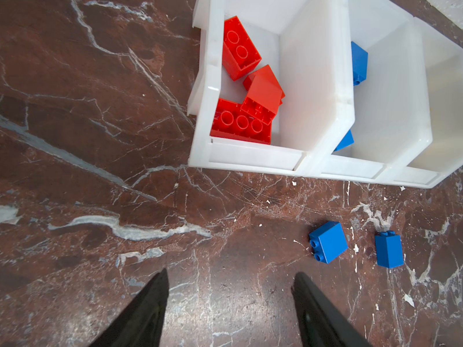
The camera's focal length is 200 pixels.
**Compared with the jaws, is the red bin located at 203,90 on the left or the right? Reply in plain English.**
Pretty sure it's left.

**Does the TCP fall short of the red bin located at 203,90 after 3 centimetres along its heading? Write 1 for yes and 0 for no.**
1

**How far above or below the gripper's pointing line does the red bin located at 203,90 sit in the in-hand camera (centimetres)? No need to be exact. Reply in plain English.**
Target offset 8 centimetres up.

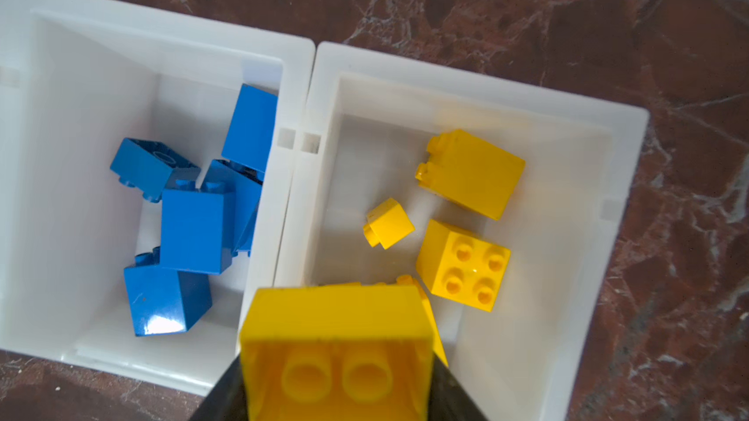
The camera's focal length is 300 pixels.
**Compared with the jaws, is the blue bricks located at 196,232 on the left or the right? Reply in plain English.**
Pretty sure it's left.

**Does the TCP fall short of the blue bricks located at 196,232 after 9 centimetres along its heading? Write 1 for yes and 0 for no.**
0

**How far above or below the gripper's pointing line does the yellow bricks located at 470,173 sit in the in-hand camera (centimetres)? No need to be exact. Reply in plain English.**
Target offset 3 centimetres up.

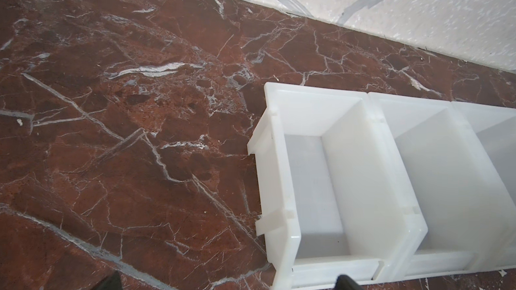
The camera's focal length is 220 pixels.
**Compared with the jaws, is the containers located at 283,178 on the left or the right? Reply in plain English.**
Pretty sure it's right.

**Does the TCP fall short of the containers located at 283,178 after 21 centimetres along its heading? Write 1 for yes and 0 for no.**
0

